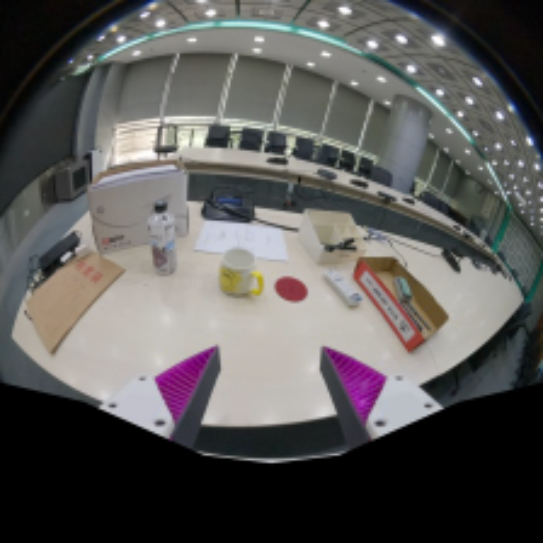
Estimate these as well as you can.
As the crow flies, the red-edged box at <427, 316> to the white box at <122, 199> is 103.7cm.
A grasp on the yellow mug requires a jaw opening of about 8.7cm.
From the viewpoint of this photo, the red-edged box at <427, 316> is 58.7cm away.
The white box at <122, 199> sits 44.8cm from the camera.
The distance between the lens and the yellow mug is 45.7cm.
